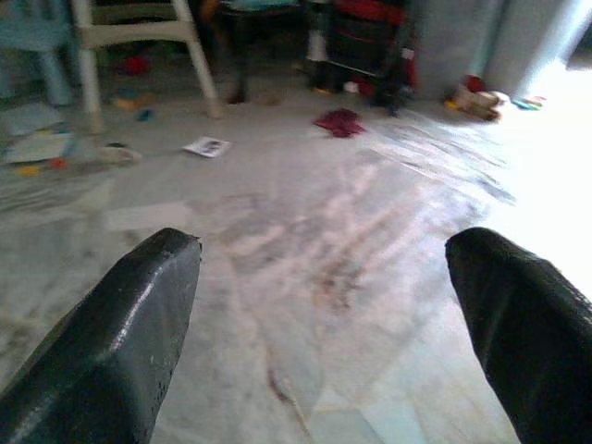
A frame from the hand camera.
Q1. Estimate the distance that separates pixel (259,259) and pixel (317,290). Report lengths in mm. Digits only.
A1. 199

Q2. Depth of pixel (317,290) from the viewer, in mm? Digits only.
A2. 1026

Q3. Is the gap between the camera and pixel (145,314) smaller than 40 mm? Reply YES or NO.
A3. NO

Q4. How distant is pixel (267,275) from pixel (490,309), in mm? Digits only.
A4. 997

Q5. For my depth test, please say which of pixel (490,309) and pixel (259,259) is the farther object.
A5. pixel (259,259)

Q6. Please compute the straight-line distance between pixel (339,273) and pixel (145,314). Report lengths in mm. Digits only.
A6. 1028

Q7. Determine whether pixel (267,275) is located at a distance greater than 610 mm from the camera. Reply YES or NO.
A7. YES

